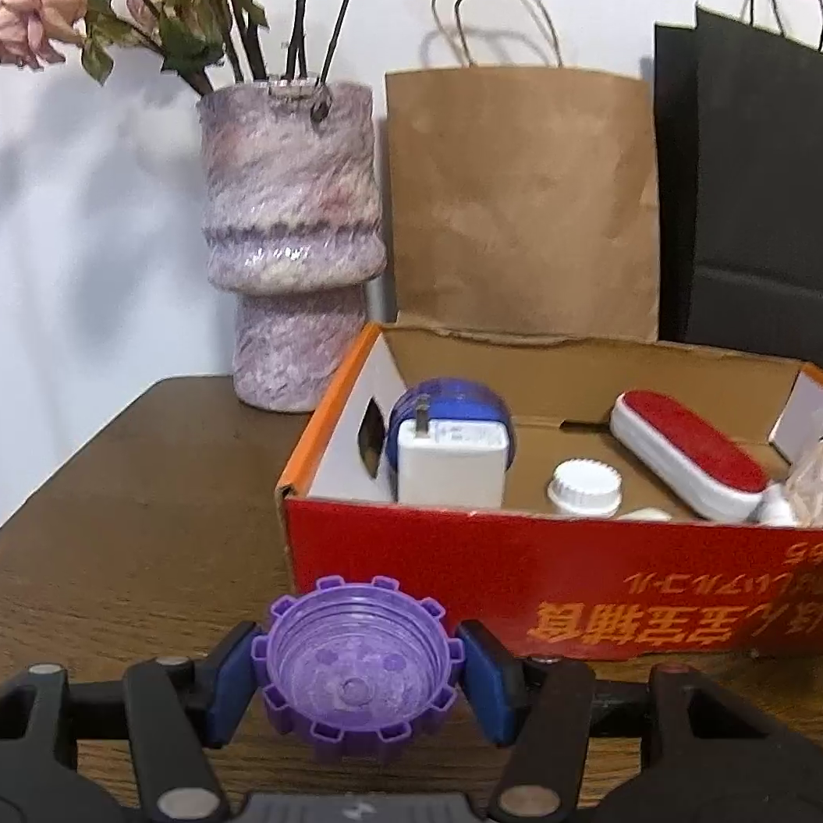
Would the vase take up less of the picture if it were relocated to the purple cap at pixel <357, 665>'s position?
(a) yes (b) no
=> b
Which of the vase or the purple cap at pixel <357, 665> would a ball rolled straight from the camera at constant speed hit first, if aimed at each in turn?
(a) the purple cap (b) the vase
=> a
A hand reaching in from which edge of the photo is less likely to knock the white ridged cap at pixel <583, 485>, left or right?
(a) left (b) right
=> a
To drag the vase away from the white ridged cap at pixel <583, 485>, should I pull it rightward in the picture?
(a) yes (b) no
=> b
